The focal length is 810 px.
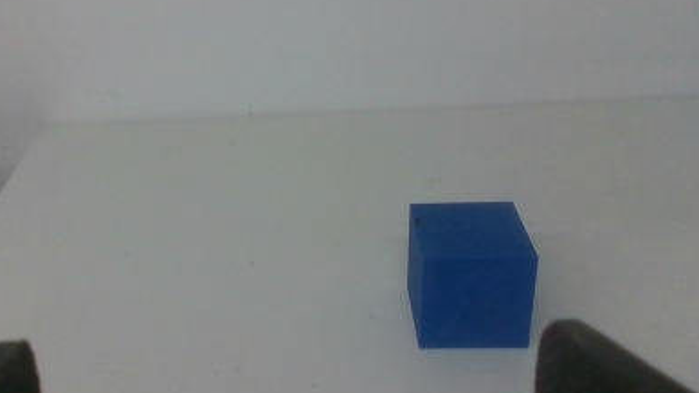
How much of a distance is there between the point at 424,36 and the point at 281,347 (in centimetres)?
31.4

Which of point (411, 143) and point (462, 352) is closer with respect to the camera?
point (462, 352)

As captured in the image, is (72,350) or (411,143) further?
(411,143)

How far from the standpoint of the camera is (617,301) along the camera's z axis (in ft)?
1.406

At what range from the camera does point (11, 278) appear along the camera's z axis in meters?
0.452

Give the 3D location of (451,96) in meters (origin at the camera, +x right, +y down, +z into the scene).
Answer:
(0.079, -0.079, 0.652)

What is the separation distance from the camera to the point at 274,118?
65.3 cm

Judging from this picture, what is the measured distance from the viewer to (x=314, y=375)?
379 millimetres

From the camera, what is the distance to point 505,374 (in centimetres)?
38.0

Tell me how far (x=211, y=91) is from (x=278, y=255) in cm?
21.5

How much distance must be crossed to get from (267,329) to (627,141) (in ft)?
1.041

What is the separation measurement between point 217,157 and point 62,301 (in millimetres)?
191

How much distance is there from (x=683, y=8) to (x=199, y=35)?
0.359 m

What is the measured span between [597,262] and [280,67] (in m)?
0.287

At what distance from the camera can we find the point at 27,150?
611mm

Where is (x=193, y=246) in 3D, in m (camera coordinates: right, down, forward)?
(-0.092, 0.030, 0.479)

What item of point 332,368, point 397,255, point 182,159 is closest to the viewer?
point 332,368

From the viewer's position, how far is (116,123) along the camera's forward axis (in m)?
0.648

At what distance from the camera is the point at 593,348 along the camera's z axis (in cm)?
10.8

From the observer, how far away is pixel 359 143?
0.607m

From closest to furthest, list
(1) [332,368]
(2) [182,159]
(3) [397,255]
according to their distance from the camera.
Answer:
1. (1) [332,368]
2. (3) [397,255]
3. (2) [182,159]

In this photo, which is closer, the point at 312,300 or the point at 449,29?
the point at 312,300

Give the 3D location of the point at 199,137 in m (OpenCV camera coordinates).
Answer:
(-0.116, -0.045, 0.621)
